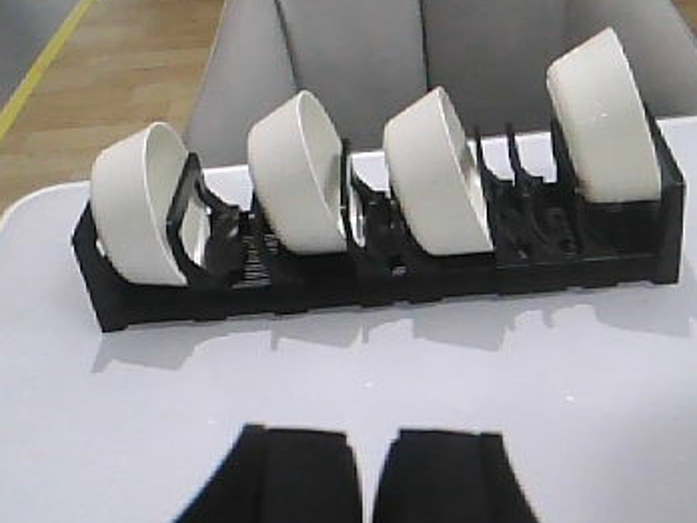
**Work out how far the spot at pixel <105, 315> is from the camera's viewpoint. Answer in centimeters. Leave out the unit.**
68.3

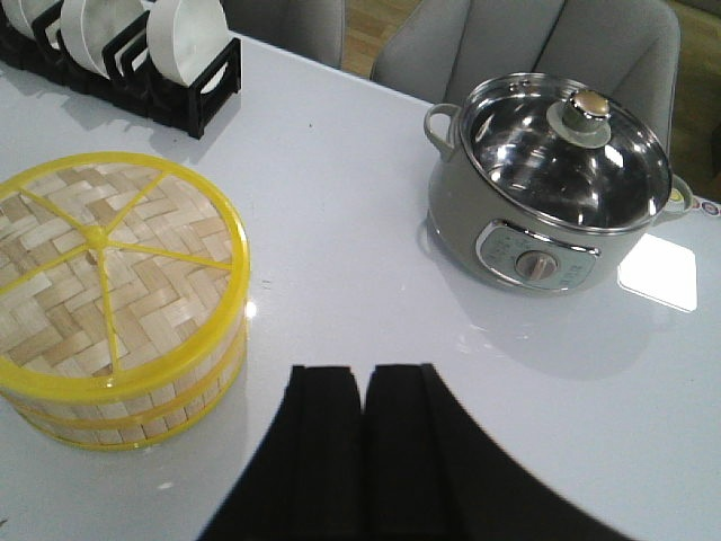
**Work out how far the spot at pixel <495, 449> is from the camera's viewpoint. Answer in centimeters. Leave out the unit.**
8.4

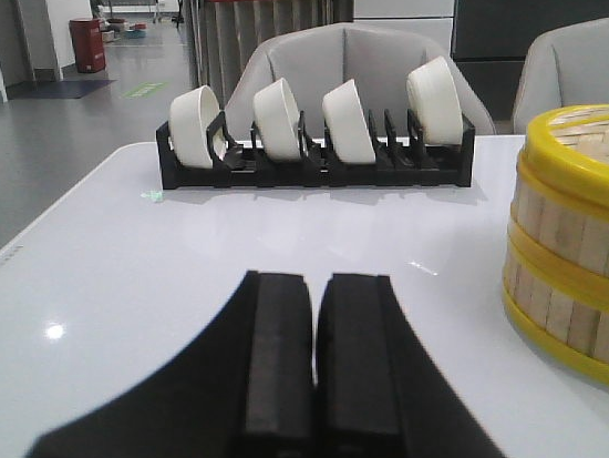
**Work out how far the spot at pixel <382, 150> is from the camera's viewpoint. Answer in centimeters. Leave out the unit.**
75.9

